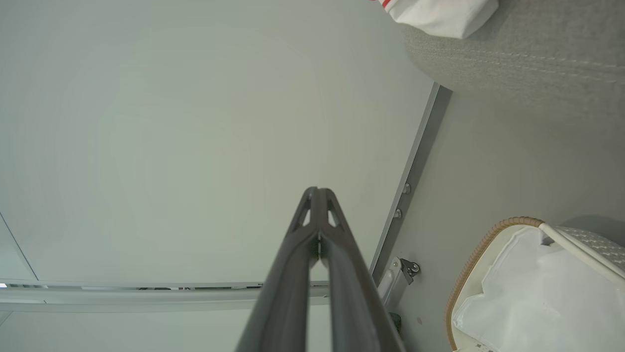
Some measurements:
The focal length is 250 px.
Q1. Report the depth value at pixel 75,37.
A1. It's roughly 47.9 cm from the lens.

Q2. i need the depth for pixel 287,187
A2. The camera is 73.3 cm from pixel 287,187.

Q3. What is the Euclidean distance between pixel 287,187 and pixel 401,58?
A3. The distance is about 46.1 cm.

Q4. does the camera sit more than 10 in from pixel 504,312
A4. yes

